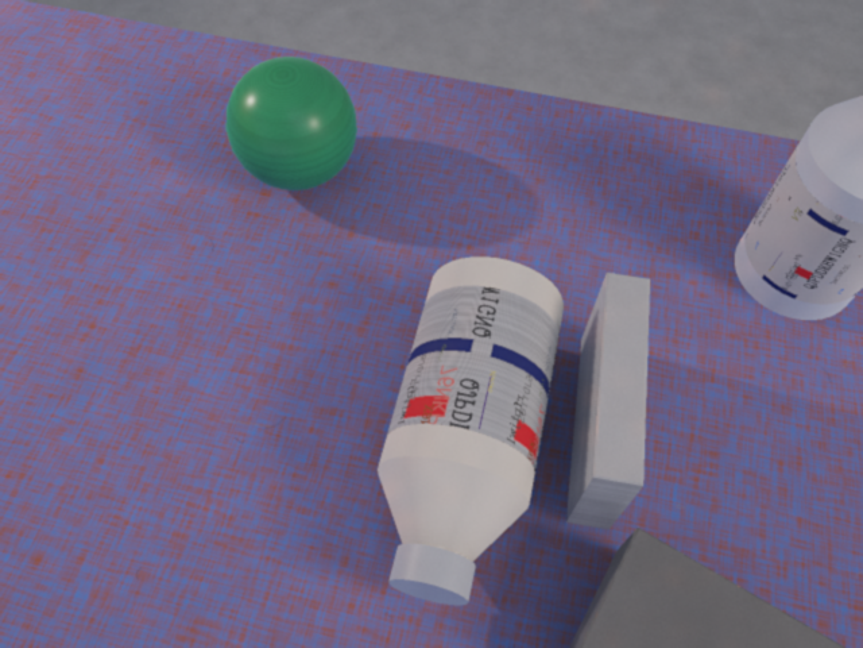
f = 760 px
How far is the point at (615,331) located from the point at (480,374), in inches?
2.3 in
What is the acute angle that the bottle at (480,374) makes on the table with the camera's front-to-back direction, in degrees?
12°
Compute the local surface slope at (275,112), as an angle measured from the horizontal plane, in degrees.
36°
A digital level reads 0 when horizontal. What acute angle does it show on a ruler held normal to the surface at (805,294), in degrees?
0°
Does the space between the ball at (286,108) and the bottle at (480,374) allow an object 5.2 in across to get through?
no
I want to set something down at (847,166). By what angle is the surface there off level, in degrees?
55°
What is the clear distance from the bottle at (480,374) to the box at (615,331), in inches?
0.5 in
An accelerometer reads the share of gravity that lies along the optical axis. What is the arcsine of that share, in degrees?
59°
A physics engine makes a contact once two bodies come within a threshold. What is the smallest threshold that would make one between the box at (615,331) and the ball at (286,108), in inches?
5.8 in
